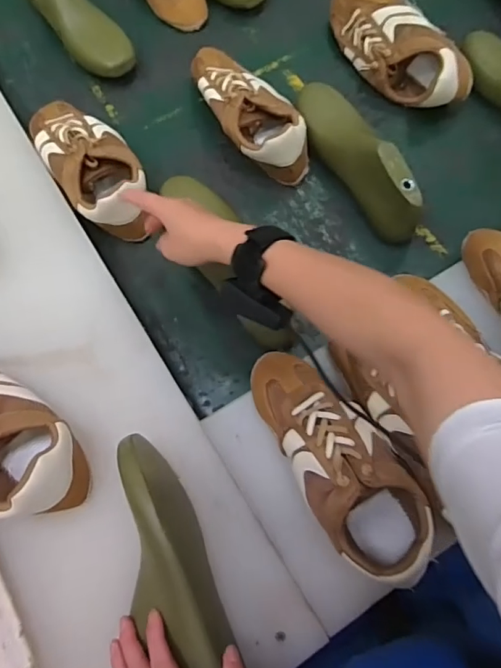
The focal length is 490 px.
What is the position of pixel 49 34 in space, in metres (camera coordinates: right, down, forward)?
(-0.318, -0.473, 0.771)

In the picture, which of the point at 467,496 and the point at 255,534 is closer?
the point at 467,496

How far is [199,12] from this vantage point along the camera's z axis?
0.77 metres

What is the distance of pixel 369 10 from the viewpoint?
0.71 metres

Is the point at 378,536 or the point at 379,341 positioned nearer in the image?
the point at 379,341

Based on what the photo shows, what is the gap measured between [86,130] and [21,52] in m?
0.25

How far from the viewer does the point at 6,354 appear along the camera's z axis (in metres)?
0.55

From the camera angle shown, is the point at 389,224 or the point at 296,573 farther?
the point at 389,224

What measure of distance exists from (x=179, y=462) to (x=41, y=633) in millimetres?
198

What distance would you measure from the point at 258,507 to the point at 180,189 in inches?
15.89

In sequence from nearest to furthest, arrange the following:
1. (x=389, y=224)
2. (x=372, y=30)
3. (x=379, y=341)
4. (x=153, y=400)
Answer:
(x=379, y=341), (x=153, y=400), (x=389, y=224), (x=372, y=30)

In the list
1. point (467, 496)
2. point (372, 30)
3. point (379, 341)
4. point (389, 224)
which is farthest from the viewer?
point (372, 30)

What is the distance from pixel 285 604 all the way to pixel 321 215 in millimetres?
475

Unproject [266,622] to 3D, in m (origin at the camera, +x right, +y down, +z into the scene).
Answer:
(0.015, 0.279, 0.472)

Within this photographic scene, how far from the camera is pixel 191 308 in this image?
623 millimetres

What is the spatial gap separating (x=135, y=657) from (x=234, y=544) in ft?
0.43

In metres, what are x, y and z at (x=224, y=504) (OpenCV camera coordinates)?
(-0.027, 0.177, 0.508)

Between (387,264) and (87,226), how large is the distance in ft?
1.31

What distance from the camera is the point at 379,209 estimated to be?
617 millimetres

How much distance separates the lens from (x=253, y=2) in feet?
2.51

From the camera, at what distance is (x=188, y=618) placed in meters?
0.41

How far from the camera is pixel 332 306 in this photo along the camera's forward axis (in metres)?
0.38

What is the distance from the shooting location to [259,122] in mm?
675
